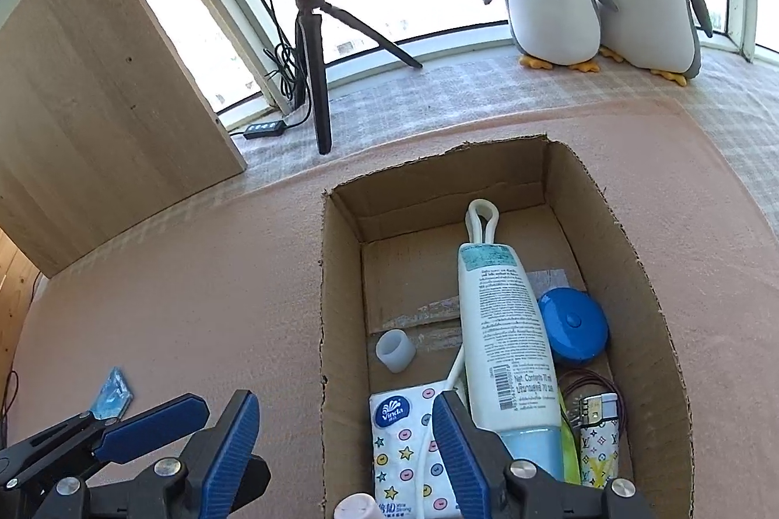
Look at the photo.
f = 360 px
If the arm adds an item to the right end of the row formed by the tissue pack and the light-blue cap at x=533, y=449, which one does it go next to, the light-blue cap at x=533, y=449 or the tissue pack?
The light-blue cap.
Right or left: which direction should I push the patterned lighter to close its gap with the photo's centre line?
Left.
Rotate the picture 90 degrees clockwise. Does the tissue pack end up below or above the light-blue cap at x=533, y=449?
Above.
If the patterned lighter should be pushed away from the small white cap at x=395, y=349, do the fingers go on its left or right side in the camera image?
Left.
